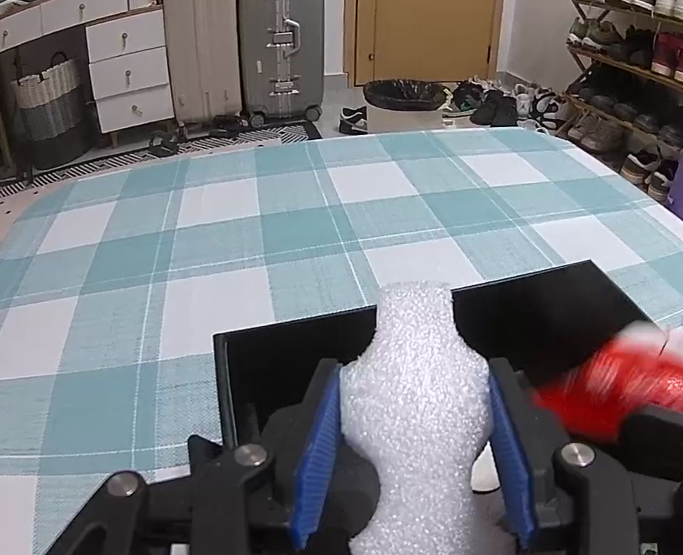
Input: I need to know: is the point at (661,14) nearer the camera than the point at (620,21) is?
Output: yes
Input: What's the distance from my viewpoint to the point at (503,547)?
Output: The depth is 3.4 inches.
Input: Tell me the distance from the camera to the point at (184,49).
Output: Its depth is about 59.8 inches.
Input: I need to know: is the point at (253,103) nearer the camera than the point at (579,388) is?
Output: no
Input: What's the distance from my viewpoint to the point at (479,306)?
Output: The camera is 7.3 inches from the point at (479,306).
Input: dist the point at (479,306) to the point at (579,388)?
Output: Best guess: 2.9 inches.
